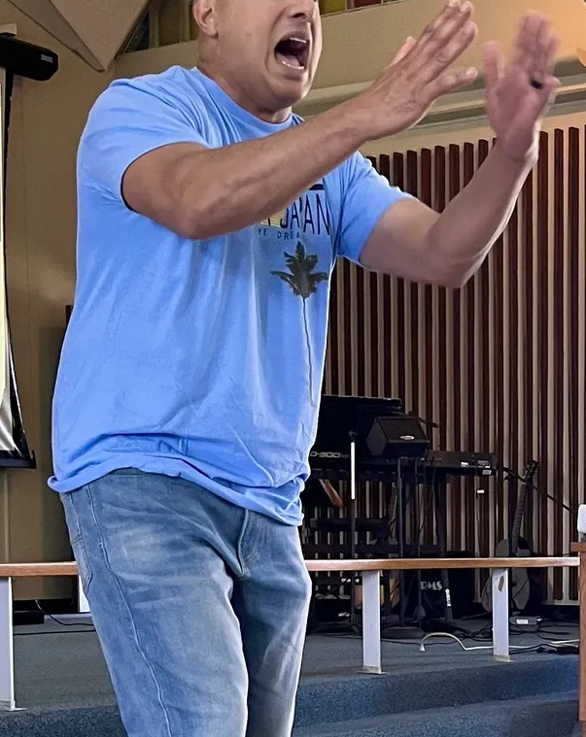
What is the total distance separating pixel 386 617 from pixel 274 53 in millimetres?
7263

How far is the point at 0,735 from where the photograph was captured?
14.4ft

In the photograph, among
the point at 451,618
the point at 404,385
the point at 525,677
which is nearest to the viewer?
the point at 525,677

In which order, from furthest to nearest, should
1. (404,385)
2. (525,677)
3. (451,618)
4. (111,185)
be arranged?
1. (404,385)
2. (451,618)
3. (525,677)
4. (111,185)

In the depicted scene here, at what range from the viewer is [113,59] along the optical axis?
11.0m

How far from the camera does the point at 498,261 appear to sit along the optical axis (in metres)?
10.1

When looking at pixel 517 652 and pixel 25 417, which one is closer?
pixel 517 652

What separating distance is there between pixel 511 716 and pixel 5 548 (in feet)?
16.1

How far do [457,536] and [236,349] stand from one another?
818 cm

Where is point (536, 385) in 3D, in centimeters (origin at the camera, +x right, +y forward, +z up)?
(150, 983, -10)

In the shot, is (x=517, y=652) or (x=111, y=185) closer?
(x=111, y=185)

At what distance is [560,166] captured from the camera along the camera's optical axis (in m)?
9.96

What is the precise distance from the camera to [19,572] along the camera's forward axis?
4723 millimetres

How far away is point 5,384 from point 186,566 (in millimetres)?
7802

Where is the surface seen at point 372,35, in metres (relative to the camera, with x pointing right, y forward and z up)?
(0.50, 10.19, 2.09)

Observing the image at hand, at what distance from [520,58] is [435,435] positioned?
8.38 m

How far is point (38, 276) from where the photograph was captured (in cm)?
1030

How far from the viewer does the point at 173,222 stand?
1.90m

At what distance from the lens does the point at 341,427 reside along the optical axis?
8.28 m

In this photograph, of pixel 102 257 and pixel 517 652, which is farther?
pixel 517 652

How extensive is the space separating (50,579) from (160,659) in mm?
8293

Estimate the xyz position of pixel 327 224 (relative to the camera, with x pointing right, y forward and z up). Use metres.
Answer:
(0.05, 2.27, 0.20)

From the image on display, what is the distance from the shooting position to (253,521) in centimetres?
211
